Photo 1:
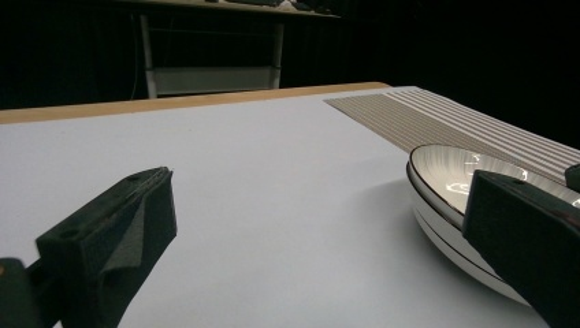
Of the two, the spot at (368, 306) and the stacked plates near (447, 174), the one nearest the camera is the spot at (368, 306).
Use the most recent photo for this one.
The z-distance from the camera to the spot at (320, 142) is 15.4in.
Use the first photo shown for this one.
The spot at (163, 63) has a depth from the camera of 61.5in.
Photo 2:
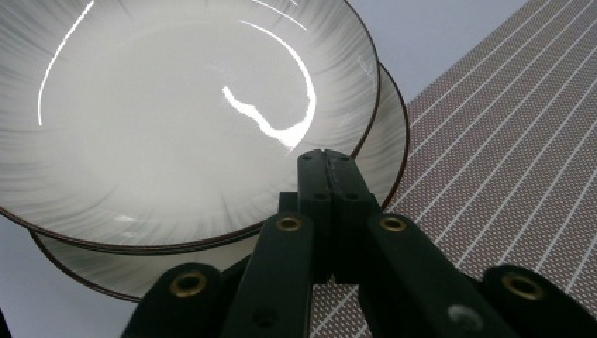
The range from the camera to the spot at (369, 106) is 6.3in.
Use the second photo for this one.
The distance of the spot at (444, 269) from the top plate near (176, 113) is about 6.6in.
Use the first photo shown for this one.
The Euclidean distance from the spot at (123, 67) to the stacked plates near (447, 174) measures 64.5in.
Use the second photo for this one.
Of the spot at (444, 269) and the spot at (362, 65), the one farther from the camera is the spot at (362, 65).
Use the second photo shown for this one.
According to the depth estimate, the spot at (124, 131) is 6.9in from the camera.
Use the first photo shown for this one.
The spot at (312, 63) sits 75.8in from the camera.
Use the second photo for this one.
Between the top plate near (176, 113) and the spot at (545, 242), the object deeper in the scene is the top plate near (176, 113).
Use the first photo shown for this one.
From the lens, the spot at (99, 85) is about 56.9in away.
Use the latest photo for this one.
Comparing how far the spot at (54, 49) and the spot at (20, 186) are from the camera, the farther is the spot at (54, 49).
